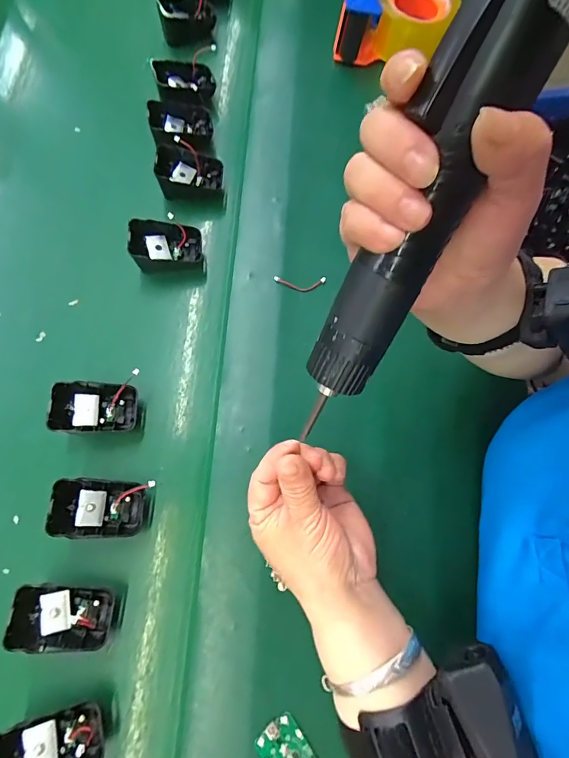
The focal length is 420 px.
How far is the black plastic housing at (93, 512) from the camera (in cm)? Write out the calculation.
Opposite edges: (49, 507), (150, 515)
Physical size ≈ 8.3 cm
Apparent size = √((150 - 49)² + (515 - 507)²) = 101 px
Depth = focal length × physical size / apparent size = 420 × 8.3 / 101 = 34.5 cm
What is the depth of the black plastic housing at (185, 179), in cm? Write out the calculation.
Opposite edges: (153, 172), (223, 172)
Physical size ≈ 7.5 cm
Apparent size = 223 - 153 = 70 px
Depth = focal length × physical size / apparent size = 420 × 7.5 / 70 = 45.0 cm
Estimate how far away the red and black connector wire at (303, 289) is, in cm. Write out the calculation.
Opposite edges: (273, 279), (326, 280)
Physical size ≈ 5.4 cm
Apparent size = √((326 - 273)² + (280 - 279)²) = 53 px
Depth = focal length × physical size / apparent size = 420 × 5.4 / 53 = 42.8 cm
